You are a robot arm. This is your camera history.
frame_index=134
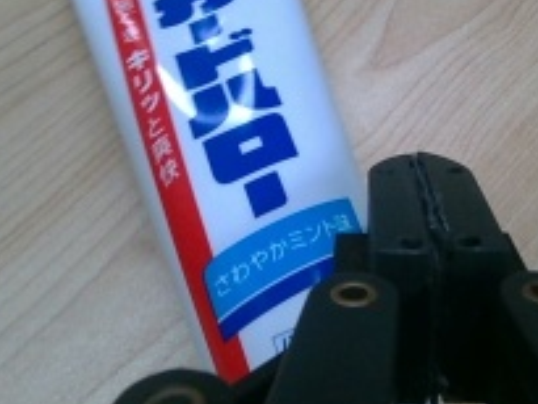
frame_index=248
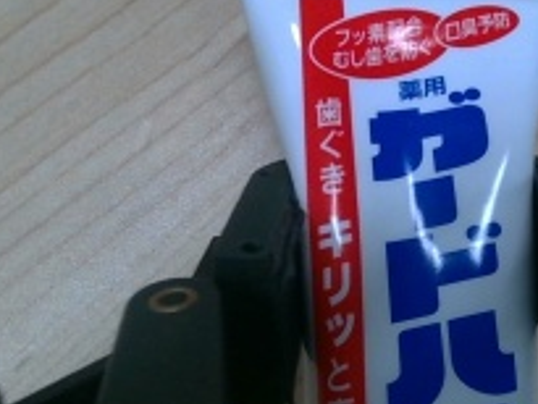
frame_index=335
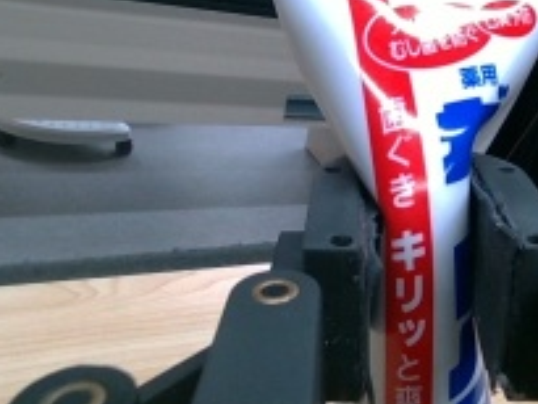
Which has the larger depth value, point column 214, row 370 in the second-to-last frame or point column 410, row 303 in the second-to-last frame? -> Point column 410, row 303 in the second-to-last frame
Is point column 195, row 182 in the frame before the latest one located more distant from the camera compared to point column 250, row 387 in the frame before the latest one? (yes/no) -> Yes
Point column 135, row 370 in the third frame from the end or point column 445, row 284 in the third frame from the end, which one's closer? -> Point column 445, row 284 in the third frame from the end
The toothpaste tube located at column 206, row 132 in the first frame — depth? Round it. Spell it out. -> Thirteen centimetres
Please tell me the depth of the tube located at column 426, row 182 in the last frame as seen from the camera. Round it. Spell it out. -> Nine centimetres
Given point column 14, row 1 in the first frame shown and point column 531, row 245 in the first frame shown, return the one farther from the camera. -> Point column 14, row 1 in the first frame shown
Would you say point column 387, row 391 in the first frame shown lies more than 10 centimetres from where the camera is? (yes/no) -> No
